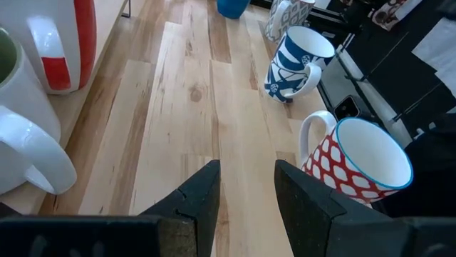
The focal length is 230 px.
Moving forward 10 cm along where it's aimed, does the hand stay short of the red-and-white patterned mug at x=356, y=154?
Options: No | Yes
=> Yes
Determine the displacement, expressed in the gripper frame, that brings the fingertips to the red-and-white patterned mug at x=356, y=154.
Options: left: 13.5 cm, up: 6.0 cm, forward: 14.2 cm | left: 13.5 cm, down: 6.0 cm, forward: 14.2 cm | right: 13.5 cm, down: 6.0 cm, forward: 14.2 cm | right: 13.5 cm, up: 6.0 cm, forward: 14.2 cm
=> right: 13.5 cm, down: 6.0 cm, forward: 14.2 cm
